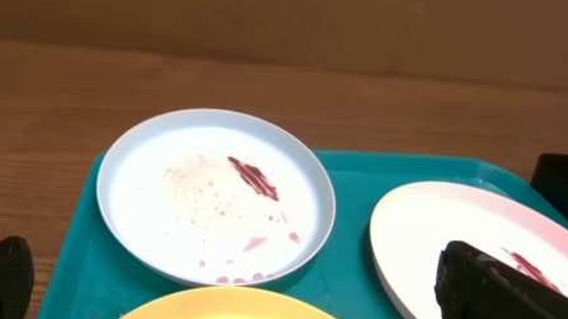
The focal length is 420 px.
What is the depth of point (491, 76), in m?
0.650
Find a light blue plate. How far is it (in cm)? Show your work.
Position in the image: (213, 194)
Edge pixels: (98, 197), (334, 197)
Size in the image = 334 - 98 = 236 px
Actual size ≈ 18.2 cm
Distance = focal length * actual size / size in the image = 420 * 18.2 / 236 = 32.4 cm
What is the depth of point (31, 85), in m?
0.470
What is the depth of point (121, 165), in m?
0.336
